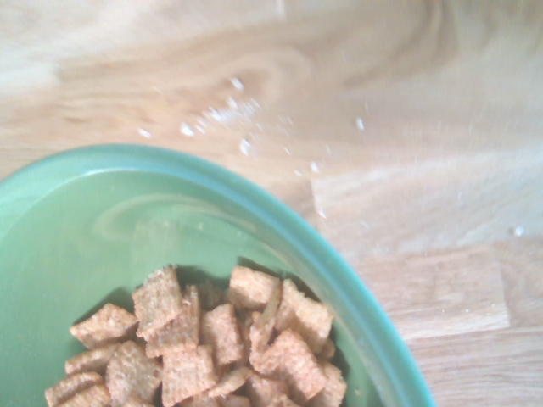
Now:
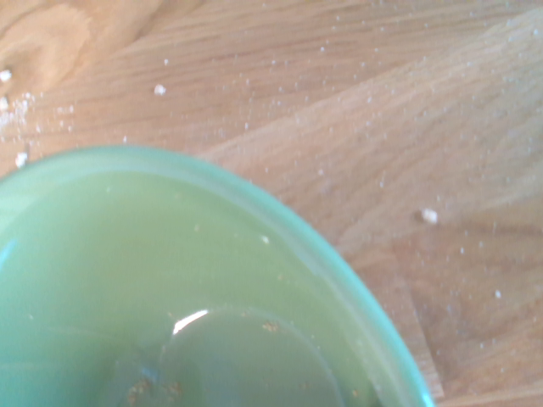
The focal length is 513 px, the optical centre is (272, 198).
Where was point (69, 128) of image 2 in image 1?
[287, 134]
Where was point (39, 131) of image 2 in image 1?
[261, 129]
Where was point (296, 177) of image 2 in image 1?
[443, 196]
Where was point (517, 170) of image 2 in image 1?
out of view
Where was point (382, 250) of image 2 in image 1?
[488, 245]
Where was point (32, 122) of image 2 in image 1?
[256, 122]
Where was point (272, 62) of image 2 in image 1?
[438, 126]
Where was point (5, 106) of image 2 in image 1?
[234, 106]
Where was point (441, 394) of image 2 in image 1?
[507, 326]
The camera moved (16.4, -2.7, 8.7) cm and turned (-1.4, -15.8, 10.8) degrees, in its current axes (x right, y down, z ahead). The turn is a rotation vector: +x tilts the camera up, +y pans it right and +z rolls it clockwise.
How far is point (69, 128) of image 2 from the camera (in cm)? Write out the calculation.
In image 1: (287, 134)
Lens distortion: small
Without the rotation = (287, 134) rotated by (1.4, 15.8, -10.8) degrees = (418, 103)
Shift in x = 418 - 69 = 349 px
Pixels from centre = 418 - 272 = 146 px
Depth = (focal length * move right - pixels from centre * move ahead) / shift = (513 * 16.4 - 146 * 8.7) / 349 = (8413.2 - 1270.2) / 349 = 7143 / 349 = 20.5 cm
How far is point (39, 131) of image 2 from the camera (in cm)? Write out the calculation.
In image 1: (261, 129)
Lens distortion: small
Without the rotation = (261, 129) rotated by (1.4, 15.8, -10.8) degrees = (390, 104)
Shift in x = 390 - 39 = 351 px
Pixels from centre = 390 - 272 = 118 px
Depth = (focal length * move right - pixels from centre * move ahead) / shift = (513 * 16.4 - 118 * 8.7) / 351 = (8413.2 - 1026.6) / 351 = 7386.6 / 351 = 21.0 cm
